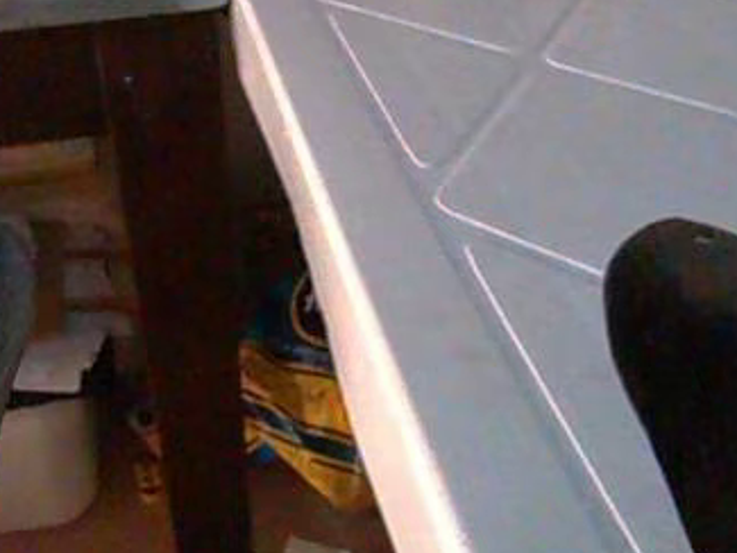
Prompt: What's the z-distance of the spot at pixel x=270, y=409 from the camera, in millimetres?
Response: 896 mm.

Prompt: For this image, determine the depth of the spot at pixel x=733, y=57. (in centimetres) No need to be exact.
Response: 33 cm.

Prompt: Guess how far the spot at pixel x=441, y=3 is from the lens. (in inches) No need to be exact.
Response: 14 in.

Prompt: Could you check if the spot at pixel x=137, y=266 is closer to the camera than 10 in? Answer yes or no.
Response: No.

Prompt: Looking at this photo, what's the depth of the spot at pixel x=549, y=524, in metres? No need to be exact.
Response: 0.17 m.

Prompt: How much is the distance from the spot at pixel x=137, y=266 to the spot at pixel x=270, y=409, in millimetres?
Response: 420 mm.

